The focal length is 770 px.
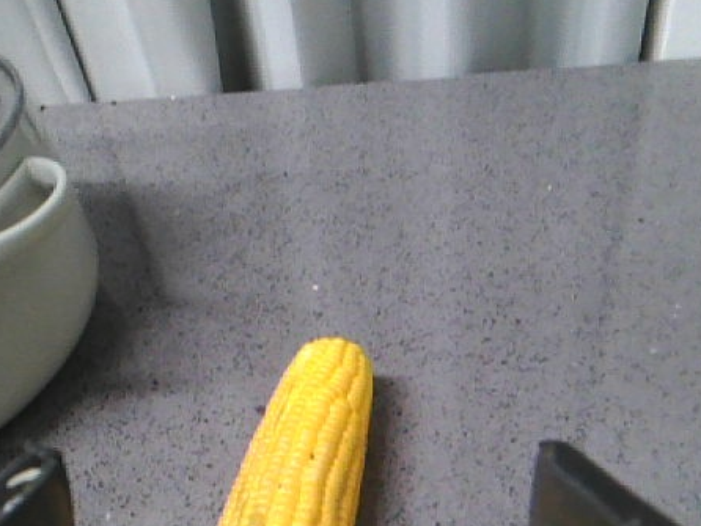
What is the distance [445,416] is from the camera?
362mm

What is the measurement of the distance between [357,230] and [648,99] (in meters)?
0.24

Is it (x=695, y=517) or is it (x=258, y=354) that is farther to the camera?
(x=258, y=354)

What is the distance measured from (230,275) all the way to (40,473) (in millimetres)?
358

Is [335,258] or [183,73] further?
[183,73]

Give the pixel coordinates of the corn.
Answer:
(286,517)

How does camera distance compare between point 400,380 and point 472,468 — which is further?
point 400,380

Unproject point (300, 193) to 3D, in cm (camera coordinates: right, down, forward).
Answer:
(-3.3, -4.6, 51.5)

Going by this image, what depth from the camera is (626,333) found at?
39.3cm

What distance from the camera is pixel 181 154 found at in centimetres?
56.9

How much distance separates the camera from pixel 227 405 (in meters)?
0.38

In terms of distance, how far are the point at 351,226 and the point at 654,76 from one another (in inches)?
10.56

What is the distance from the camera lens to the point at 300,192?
1.696ft

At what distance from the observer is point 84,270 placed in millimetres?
388

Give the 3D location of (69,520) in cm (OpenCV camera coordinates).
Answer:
(-3.8, 3.4, 10.0)

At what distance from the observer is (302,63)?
633 mm

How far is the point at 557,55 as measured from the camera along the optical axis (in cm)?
63.8

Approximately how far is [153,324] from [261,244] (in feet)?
0.29
